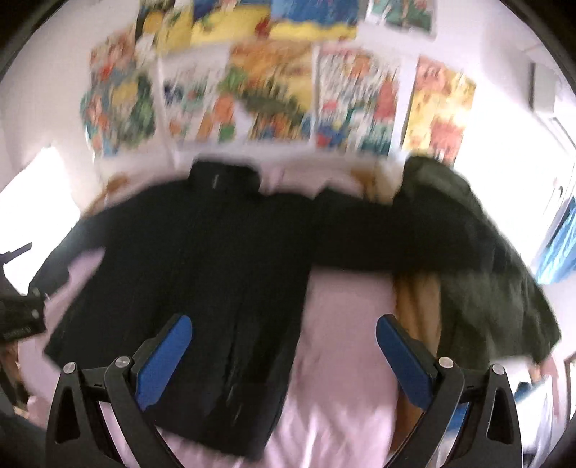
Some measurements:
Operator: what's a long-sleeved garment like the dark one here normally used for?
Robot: it's worn to cover the upper body and arms.
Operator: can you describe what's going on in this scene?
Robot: a dark long-sleeved garment is spread out on a pale pink sheet, with a dark green piece of fabric off to the right. colourful pictures line the white wall behind, and two black gripper fingers with blue pads reach in from the bottom.
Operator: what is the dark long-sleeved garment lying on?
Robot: a pale pink sheet
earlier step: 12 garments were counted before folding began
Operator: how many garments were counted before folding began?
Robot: 12 garments were counted before folding began.
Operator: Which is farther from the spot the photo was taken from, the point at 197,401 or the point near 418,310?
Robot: the point near 418,310
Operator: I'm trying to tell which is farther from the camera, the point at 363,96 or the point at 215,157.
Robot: the point at 215,157
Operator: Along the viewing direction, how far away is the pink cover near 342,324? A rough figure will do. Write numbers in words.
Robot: thirty-seven centimetres
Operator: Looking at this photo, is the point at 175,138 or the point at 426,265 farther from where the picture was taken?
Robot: the point at 175,138
